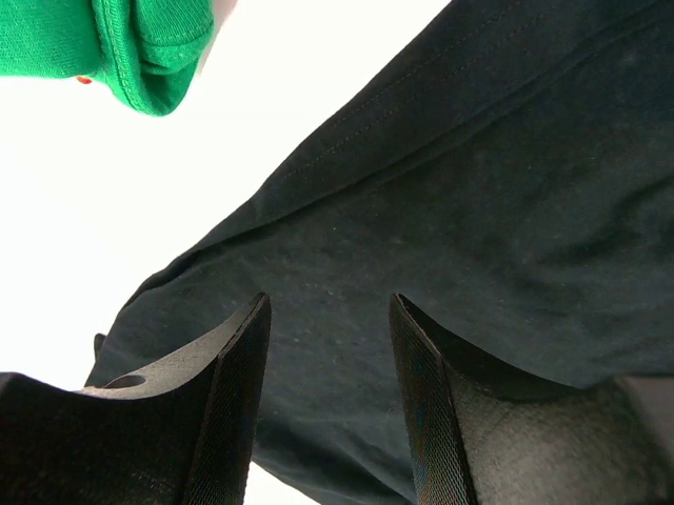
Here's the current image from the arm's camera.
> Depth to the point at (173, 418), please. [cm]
5.9
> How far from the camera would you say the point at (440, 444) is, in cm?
8.4
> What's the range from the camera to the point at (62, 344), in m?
0.253
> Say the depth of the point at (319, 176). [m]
0.160
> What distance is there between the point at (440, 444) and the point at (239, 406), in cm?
4.7
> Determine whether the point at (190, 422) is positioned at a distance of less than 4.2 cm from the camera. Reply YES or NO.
NO
